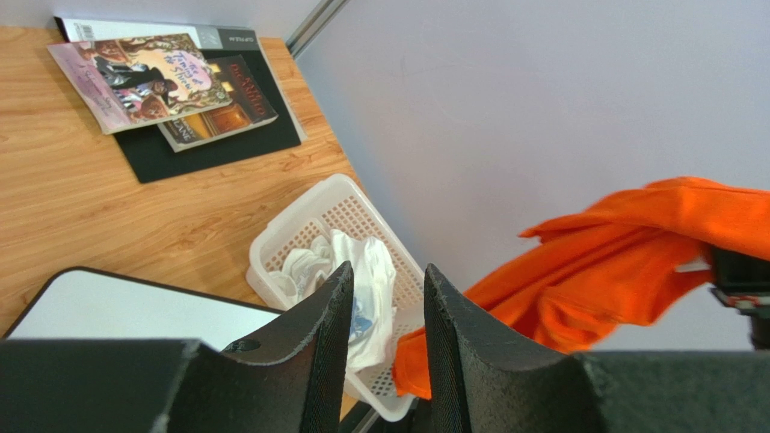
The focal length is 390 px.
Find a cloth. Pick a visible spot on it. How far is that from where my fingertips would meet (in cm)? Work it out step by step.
Where the fingertips would meet: at (388, 270), depth: about 14.9 cm
Cloth: at (597, 280), depth: about 34.7 cm
Forward = object depth - fingertip depth = 34.7 - 14.9 = 19.8 cm
Right of the fingertips: about 18.6 cm
Down from the fingertips: about 3.5 cm
Distance = sqrt(forward^2 + right^2 + down^2) = sqrt(19.8^2 + 18.6^2 + 3.5^2) = 27.4 cm
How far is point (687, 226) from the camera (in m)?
0.32
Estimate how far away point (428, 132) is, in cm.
80.4
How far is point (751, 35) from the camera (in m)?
0.51
